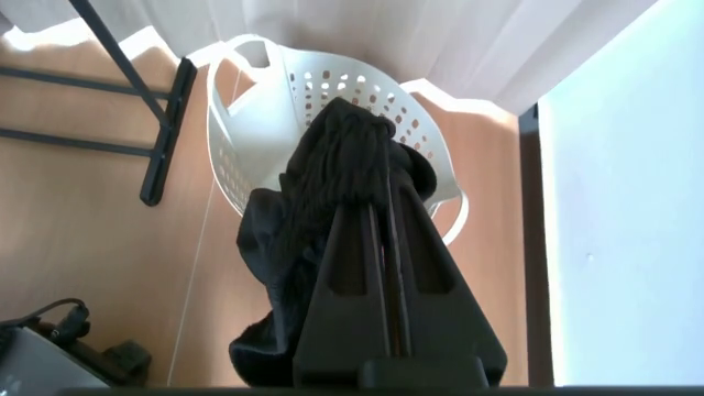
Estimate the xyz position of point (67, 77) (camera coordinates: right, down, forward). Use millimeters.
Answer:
(-734, -318, 924)

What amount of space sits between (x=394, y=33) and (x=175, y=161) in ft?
2.039

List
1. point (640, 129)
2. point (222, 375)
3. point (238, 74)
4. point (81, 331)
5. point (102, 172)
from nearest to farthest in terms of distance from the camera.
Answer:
point (81, 331)
point (640, 129)
point (222, 375)
point (102, 172)
point (238, 74)

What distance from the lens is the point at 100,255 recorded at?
0.810 metres

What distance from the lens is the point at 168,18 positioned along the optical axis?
84.5 cm

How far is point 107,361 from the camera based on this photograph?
0.586m

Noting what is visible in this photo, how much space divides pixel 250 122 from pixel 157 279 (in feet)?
1.387

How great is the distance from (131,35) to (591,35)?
1.116 metres

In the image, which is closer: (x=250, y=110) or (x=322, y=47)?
(x=250, y=110)

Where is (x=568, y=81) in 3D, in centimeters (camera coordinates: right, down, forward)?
(54.0, -29.1, 88.2)

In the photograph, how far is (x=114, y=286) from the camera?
0.794 m

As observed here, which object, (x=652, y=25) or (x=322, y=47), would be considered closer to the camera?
(x=652, y=25)

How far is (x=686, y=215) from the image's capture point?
562mm

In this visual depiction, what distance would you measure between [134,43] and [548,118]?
113.4 centimetres

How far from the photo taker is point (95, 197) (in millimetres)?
848

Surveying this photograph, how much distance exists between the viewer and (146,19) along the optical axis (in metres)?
0.946

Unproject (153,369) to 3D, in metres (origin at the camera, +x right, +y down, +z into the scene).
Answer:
(-0.415, 0.358, 0.753)

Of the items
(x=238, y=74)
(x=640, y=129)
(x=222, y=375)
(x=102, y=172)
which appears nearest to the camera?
(x=640, y=129)

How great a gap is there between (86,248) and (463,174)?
95.3cm

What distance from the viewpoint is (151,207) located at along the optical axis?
0.858 metres

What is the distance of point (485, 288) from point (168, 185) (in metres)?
0.830

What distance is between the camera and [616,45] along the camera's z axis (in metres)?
0.744

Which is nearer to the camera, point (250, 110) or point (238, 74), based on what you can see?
point (250, 110)
